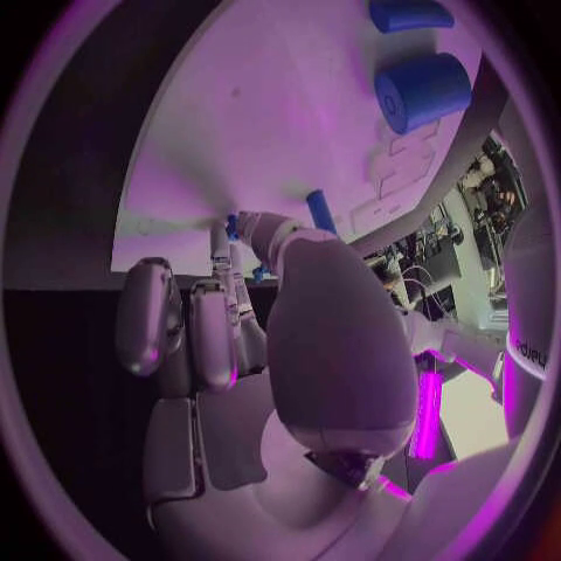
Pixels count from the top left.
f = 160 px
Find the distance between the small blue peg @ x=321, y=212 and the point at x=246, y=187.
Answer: approximately 6.1 cm
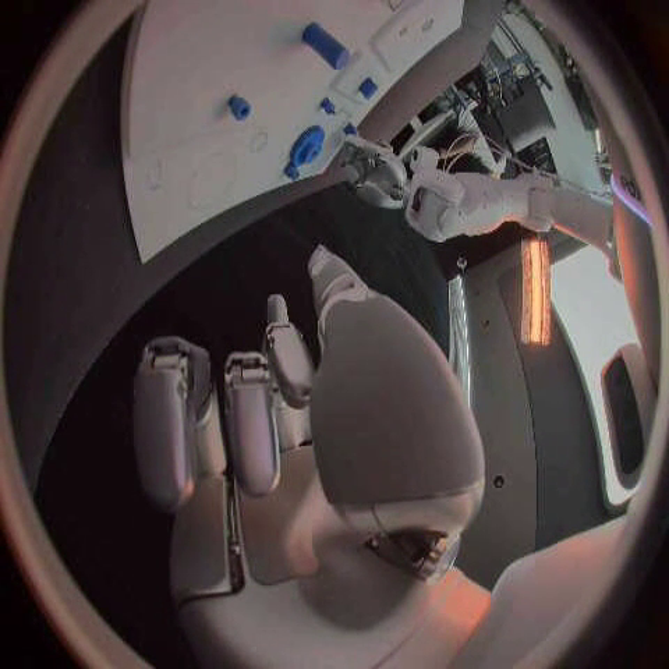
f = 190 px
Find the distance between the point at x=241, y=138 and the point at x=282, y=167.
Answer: approximately 12.0 cm
